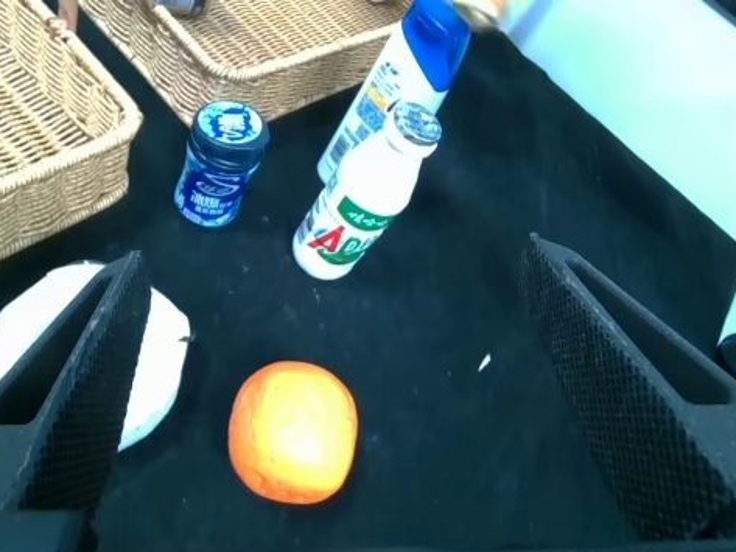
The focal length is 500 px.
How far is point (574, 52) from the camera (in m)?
0.683
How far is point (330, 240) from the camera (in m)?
0.349
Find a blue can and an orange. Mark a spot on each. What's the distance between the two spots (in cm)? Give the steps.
Blue can: pixel (229, 139), depth: about 31.5 cm
Orange: pixel (294, 417), depth: about 25.3 cm
Offset in the image plane: about 16.2 cm
Depth offset = 31.5 - 25.3 = 6.2 cm
Total distance = sqrt(offset in the image plane^2 + depth offset^2) = sqrt(16.2^2 + 6.2^2) = 17.3 cm
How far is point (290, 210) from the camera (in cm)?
41.2
